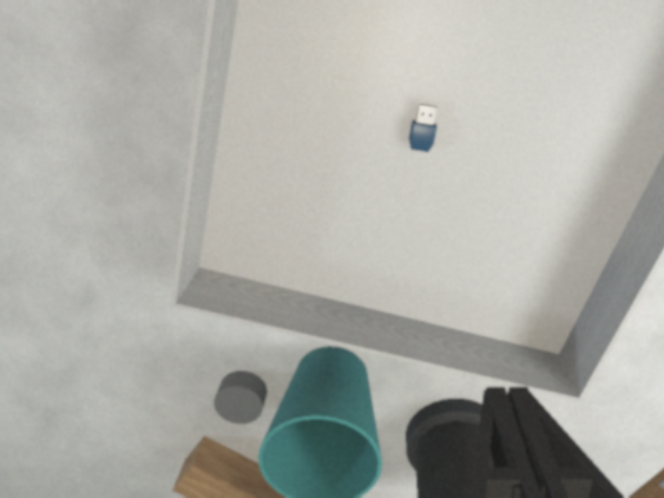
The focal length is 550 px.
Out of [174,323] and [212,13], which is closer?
[212,13]

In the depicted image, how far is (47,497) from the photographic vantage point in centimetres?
58.5

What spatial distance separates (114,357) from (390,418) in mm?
251

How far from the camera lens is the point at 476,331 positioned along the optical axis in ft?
1.474

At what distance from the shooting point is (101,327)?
1.585 feet

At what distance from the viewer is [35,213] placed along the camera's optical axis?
0.440 m

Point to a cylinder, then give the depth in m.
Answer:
(241, 397), 0.478 m

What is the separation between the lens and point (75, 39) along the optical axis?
0.379 meters

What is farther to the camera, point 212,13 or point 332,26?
point 332,26

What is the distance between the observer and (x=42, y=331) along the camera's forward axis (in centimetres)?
49.0

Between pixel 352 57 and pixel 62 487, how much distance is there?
51.1cm

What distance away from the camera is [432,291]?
43.6 centimetres

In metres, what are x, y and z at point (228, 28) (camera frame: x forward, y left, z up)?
(0.349, 0.064, 0.137)

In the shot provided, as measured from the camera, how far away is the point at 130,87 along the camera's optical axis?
1.279 ft

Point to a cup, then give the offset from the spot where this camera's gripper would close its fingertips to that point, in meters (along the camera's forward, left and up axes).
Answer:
(323, 443), offset (0.323, 0.051, -0.123)

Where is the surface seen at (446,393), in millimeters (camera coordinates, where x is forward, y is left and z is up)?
(485, -102, -129)

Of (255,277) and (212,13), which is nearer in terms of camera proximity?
(212,13)

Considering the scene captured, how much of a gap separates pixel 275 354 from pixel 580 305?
10.12 inches

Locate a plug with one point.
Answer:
(423, 129)

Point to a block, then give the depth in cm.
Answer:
(222,475), 50.6 cm

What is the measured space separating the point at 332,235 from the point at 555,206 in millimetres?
167
